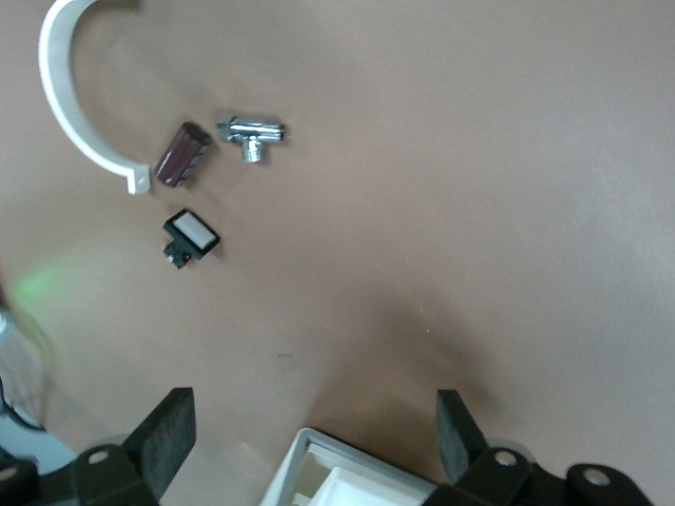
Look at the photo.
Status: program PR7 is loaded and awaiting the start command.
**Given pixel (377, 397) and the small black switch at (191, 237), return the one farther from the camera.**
pixel (377, 397)

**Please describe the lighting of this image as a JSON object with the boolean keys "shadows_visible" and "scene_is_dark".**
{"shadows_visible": true, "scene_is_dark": false}

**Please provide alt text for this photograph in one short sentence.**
Several small parts, including a shiny metal fitting, lie on a plain surface beyond a black robotic gripper.

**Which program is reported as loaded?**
Program PR7

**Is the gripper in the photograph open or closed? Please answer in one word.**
Open

